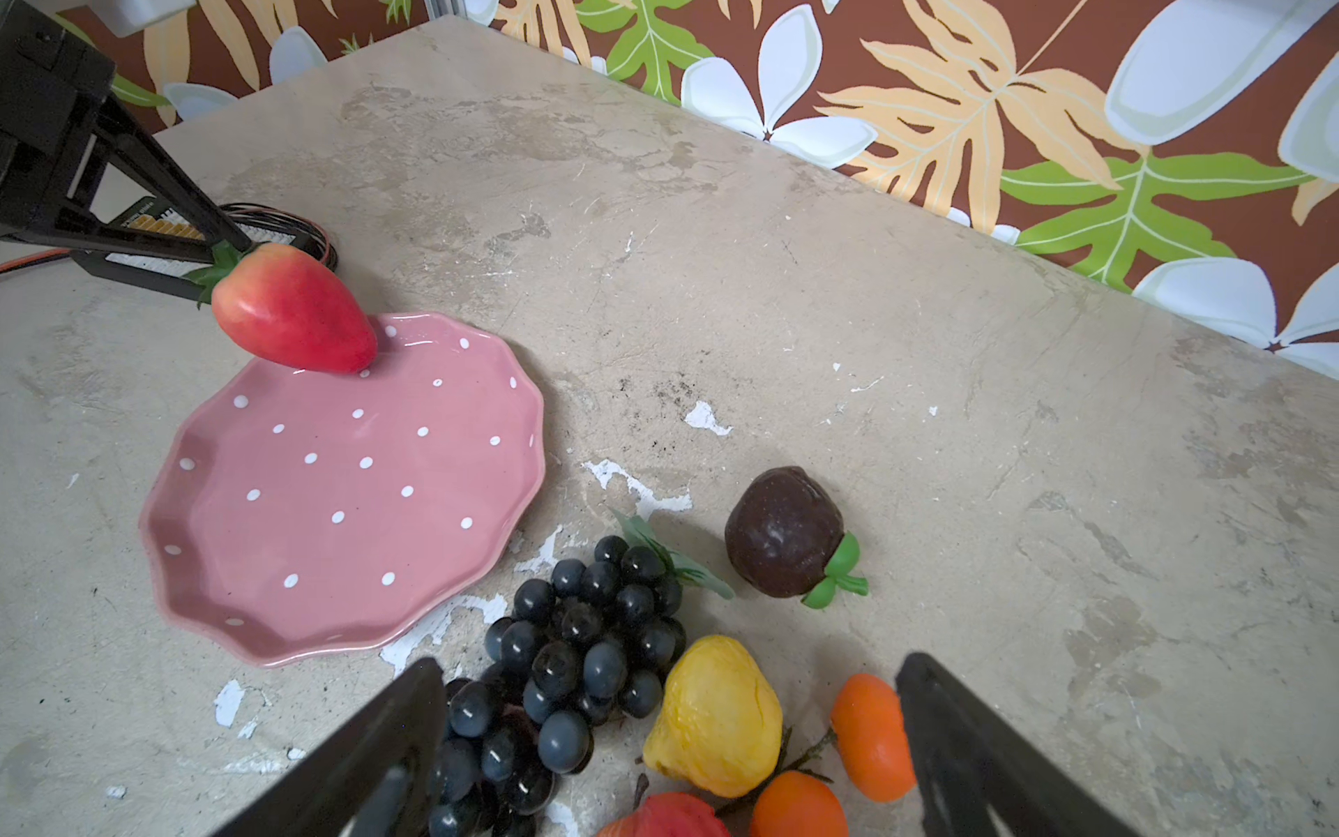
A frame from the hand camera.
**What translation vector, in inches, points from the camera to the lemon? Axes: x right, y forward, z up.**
(0.7, 7.1, -4.5)

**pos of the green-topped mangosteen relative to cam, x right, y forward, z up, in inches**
(2.3, 8.6, -2.3)

